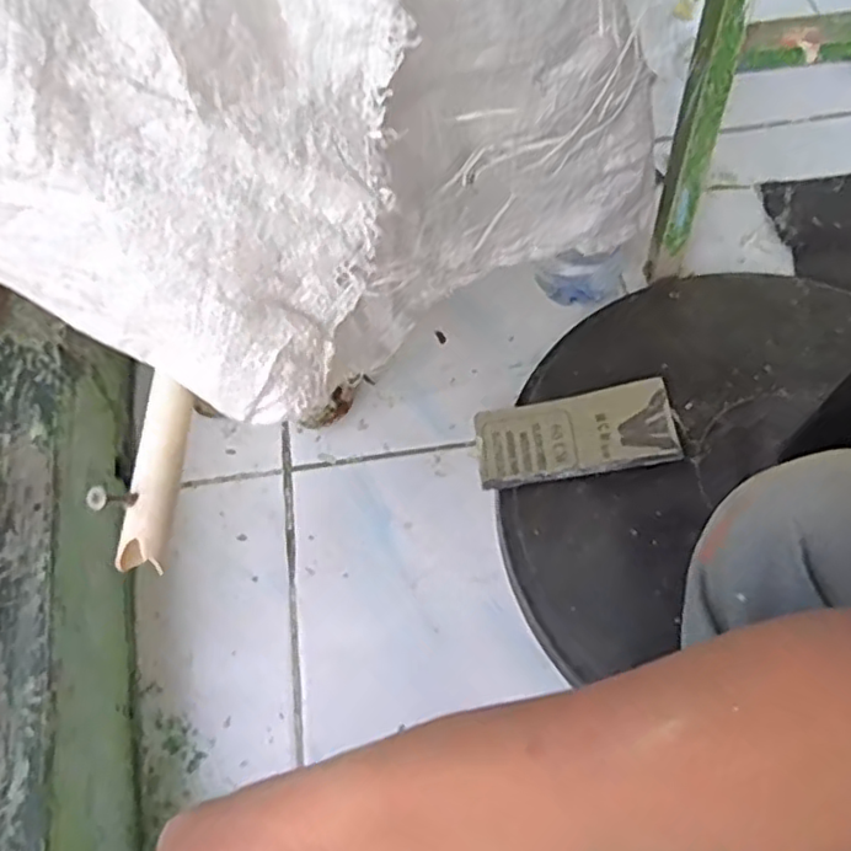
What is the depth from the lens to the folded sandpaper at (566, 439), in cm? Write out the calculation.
Opposite edges: (477, 454), (674, 417)
True span across the line of sight ~ 14.3 cm
Apparent span = sqrt((674 - 477)**2 + (454 - 417)**2) = 200 px
Focal length ~ 750 px
Distance from the camera = focal length * true span / apparent span = 750 * 14.3 / 200 = 53.6 cm
